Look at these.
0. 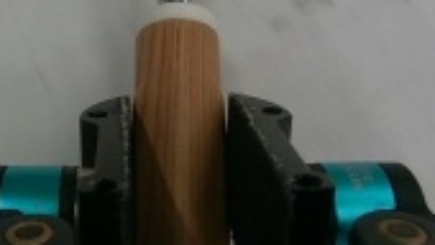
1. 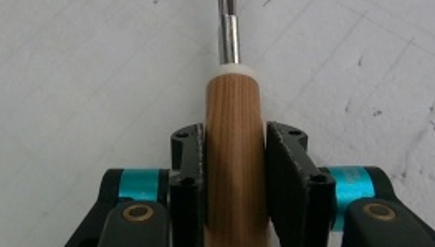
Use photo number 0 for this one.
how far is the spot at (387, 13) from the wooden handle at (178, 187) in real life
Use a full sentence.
Going straight from the wooden handle at (178, 187) to the spot at (387, 13) covers 7.5 cm.
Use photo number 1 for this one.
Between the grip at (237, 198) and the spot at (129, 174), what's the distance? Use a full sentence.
Taking depth into account, the grip at (237, 198) and the spot at (129, 174) are 2.6 cm apart.
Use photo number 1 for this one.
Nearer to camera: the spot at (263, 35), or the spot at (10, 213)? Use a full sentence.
For the spot at (263, 35) versus the spot at (10, 213), closer to the camera is the spot at (10, 213).
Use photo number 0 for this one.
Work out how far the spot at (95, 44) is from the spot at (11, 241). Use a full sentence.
In the real scene, the spot at (95, 44) and the spot at (11, 241) are separated by 7.3 cm, point to point.
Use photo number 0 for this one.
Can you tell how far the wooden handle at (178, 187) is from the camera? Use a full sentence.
Looking through the camera, the wooden handle at (178, 187) is about 8.5 cm away.
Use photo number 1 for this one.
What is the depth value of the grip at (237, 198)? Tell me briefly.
The grip at (237, 198) is at a depth of 8.4 cm.
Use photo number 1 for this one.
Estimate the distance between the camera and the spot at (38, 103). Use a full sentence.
Measured from the camera, the spot at (38, 103) is 12.8 cm away.
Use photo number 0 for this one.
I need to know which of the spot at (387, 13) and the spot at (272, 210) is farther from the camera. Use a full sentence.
Comparing how far the spot at (387, 13) and the spot at (272, 210) are from the camera, the farther is the spot at (387, 13).
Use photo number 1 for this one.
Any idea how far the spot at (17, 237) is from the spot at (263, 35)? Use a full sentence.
The 3D distance between the spot at (17, 237) and the spot at (263, 35) comes to 10.9 cm.
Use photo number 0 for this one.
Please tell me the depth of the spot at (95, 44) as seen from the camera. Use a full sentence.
The spot at (95, 44) lies at roughly 12.6 cm from the camera.
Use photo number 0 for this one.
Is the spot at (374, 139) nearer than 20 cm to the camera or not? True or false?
true
